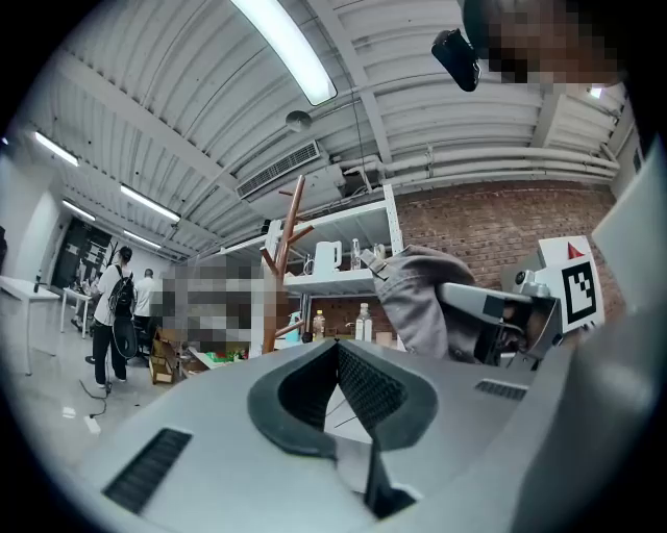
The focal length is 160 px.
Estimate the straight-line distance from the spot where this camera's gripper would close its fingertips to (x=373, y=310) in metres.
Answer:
1.343

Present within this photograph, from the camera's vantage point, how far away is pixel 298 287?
3.827 ft

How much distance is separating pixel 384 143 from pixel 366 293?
1416 millimetres

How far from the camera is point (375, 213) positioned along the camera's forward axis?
0.989m

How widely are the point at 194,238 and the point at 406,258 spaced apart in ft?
16.660

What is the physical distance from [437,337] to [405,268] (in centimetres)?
7.1

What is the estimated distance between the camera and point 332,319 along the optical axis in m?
1.492

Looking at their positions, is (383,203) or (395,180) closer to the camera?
(383,203)

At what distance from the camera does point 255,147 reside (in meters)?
1.437

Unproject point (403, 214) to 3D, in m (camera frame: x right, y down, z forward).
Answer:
(0.715, -0.520, 1.521)

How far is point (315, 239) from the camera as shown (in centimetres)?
136.1

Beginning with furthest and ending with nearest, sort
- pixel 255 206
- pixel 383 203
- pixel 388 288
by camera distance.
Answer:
pixel 255 206, pixel 383 203, pixel 388 288

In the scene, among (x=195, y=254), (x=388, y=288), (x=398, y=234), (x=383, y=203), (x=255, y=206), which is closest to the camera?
(x=388, y=288)

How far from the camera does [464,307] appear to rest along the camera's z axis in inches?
5.02

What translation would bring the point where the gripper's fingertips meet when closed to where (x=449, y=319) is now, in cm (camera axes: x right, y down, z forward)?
(11.8, 0.6, 3.6)

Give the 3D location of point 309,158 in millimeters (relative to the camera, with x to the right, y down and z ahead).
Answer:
(-250, -1019, 1331)

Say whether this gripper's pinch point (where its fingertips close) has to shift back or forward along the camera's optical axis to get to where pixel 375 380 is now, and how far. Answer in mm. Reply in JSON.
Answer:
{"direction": "back", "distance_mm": 42}

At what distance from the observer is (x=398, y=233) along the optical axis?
78.5cm

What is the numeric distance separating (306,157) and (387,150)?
0.783 meters

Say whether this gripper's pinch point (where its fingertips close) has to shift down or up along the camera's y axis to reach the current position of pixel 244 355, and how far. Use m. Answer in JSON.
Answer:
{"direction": "down", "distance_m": 0.867}

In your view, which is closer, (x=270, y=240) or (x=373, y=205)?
(x=373, y=205)

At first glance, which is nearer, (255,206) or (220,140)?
(220,140)

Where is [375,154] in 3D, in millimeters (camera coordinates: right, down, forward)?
(451, -1231, 1514)

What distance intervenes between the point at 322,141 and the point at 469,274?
1863 mm

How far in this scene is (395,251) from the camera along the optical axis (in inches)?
30.06

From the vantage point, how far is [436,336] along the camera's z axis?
111 mm

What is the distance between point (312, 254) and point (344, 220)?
2.284 feet
